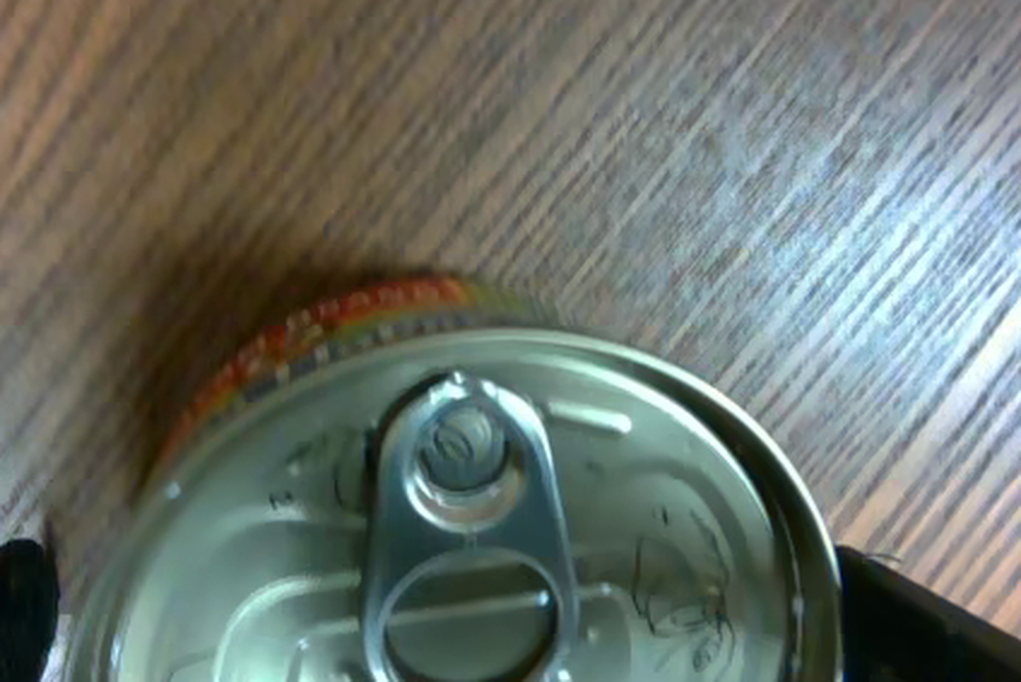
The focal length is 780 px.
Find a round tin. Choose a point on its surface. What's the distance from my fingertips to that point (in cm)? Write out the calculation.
Where the fingertips would meet: at (429, 581), depth ≈ 9.5 cm
Round tin: at (627, 598), depth ≈ 7.9 cm
Forward = object depth - fingertip depth = 7.9 - 9.5 = -1.6 cm
Right of the fingertips ≈ 2.0 cm
Down from the fingertips ≈ -0.4 cm
Total distance = sqrt(forward^2 + right^2 + down^2) = sqrt((-1.6)^2 + 2.0^2 + (-0.4)^2) = 2.6 cm
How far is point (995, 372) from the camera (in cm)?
11.7
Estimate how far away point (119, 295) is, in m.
0.10
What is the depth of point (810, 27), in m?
0.10
